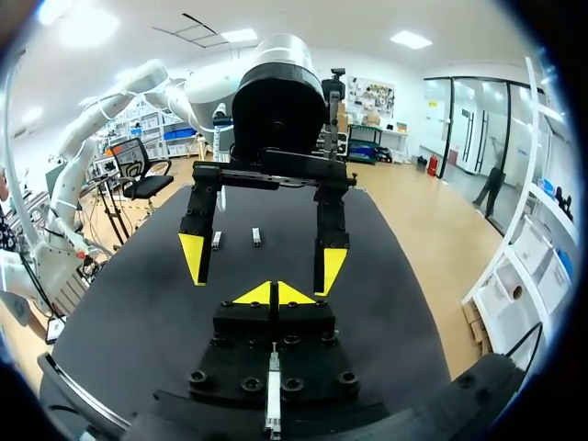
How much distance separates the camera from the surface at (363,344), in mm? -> 209 millimetres
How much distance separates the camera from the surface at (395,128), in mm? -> 3486 millimetres
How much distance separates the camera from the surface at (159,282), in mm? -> 296 millimetres
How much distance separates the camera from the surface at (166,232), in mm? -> 427 millimetres
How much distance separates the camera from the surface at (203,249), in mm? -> 131 millimetres
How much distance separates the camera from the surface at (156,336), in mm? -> 203 millimetres
